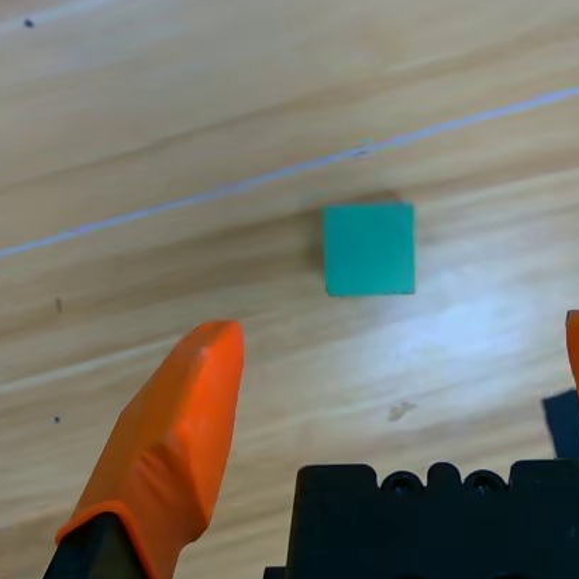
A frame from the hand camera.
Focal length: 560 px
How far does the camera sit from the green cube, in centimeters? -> 24.4 cm
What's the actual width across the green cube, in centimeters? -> 3.9 cm
